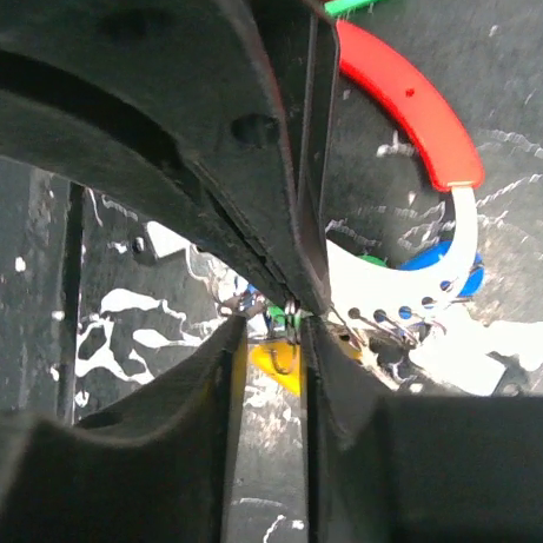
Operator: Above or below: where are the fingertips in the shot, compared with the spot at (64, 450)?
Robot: Above.
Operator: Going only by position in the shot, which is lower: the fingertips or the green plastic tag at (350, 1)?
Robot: The fingertips.
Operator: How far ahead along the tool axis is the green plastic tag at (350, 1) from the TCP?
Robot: 11.4cm.
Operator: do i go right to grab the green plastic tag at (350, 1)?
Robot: Yep.
